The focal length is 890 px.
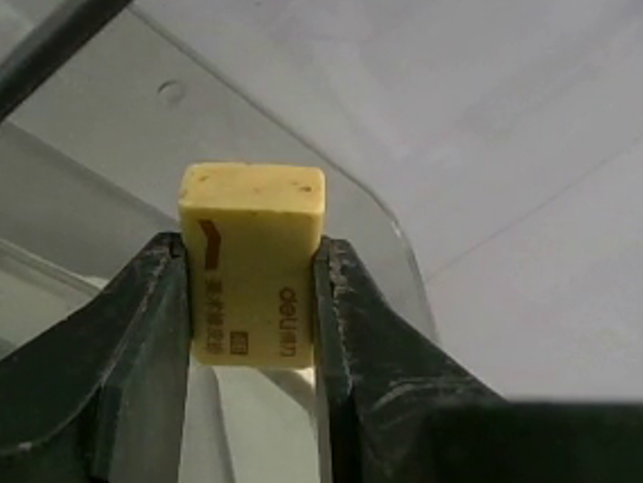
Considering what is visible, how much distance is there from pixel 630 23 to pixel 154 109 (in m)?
0.17

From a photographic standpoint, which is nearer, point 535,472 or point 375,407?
point 535,472

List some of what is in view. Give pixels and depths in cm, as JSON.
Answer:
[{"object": "small yellow eraser", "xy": [251, 224], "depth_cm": 13.4}]

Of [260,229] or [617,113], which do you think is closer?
[260,229]

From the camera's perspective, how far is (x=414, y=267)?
358 mm

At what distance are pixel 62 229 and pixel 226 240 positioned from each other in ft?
0.74

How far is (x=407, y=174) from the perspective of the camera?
1.181 ft

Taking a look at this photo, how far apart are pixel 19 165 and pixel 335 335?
0.784 feet

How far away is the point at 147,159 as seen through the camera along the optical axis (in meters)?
0.33

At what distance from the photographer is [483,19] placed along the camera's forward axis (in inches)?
11.92

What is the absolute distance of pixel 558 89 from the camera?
33.0cm

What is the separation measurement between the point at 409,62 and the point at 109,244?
140mm

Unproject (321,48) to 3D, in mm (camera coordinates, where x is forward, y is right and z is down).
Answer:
(303, 0, -67)

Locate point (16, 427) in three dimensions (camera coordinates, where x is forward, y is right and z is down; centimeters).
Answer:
(7.4, -2.5, 1.5)

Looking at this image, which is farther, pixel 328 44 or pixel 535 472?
pixel 328 44

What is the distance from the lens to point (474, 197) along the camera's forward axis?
37.0 centimetres

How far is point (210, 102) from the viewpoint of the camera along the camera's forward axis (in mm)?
314

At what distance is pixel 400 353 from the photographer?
3.76 inches
